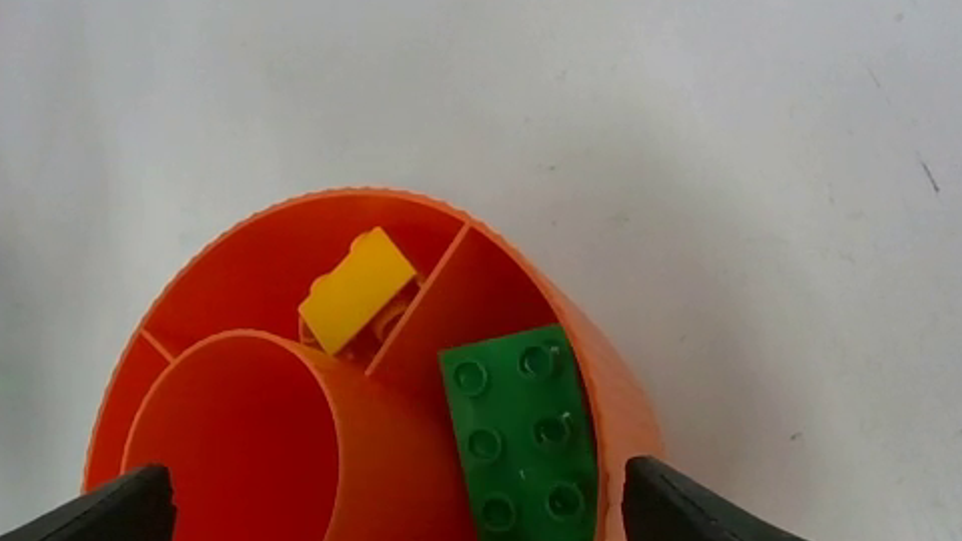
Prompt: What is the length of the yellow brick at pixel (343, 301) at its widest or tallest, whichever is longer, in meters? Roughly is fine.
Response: 0.03 m or so.

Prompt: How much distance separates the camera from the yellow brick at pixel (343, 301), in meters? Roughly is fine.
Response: I'd estimate 0.20 m.

